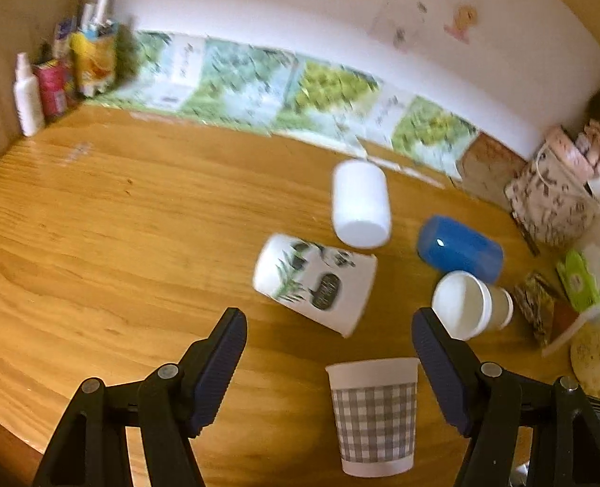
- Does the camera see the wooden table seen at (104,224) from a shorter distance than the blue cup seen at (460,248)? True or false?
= true
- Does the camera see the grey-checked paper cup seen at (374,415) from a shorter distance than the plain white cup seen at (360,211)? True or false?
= true
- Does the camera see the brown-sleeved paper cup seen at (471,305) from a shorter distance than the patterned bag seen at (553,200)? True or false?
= true
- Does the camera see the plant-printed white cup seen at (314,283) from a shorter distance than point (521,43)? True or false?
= true
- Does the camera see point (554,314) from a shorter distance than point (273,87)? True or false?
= true
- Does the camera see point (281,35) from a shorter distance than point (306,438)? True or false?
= false
